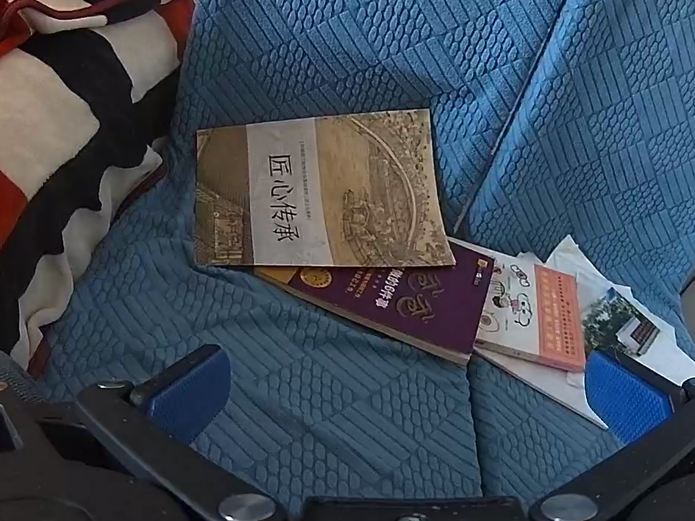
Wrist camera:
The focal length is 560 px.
Query: Tell me the actual length of the tan book at pixel (x=309, y=192). I need it in inches.
Result: 10.4in
Query: How far apart, point to point, are the purple book at pixel (x=432, y=308) and the tan book at pixel (x=309, y=192)? I need it in inches.
Result: 7.0in
